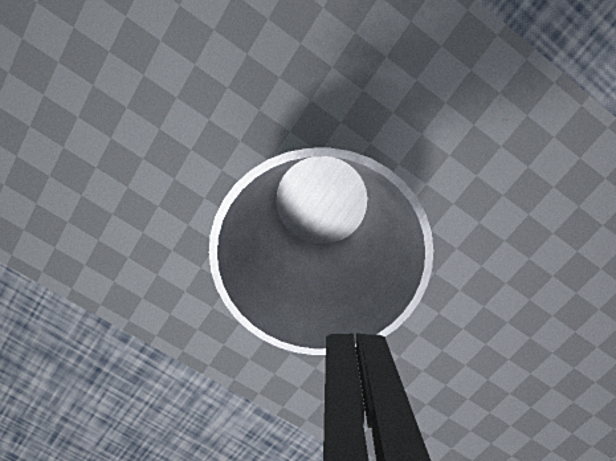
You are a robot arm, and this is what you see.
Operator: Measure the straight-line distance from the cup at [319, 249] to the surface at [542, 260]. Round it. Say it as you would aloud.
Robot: five inches
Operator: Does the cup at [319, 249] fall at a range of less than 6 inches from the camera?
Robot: no
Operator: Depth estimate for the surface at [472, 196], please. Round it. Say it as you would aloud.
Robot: nine inches
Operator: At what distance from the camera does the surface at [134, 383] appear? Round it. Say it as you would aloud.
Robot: eleven inches
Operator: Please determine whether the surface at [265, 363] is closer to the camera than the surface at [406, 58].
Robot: no
